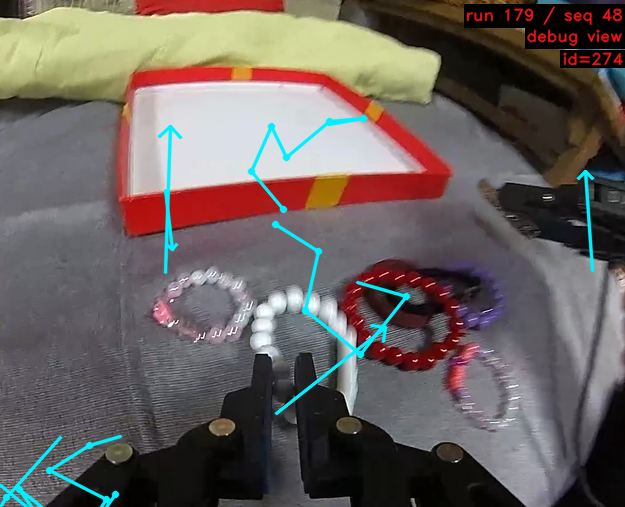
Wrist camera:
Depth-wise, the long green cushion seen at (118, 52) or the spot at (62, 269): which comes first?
the spot at (62, 269)
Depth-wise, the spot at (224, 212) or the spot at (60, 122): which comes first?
the spot at (224, 212)
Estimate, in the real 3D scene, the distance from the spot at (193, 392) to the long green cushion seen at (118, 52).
38 centimeters
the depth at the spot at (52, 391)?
11 centimeters
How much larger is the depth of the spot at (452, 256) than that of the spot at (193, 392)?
11 centimeters
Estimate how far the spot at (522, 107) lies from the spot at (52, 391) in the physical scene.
108 centimeters
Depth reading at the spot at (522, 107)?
73 centimeters
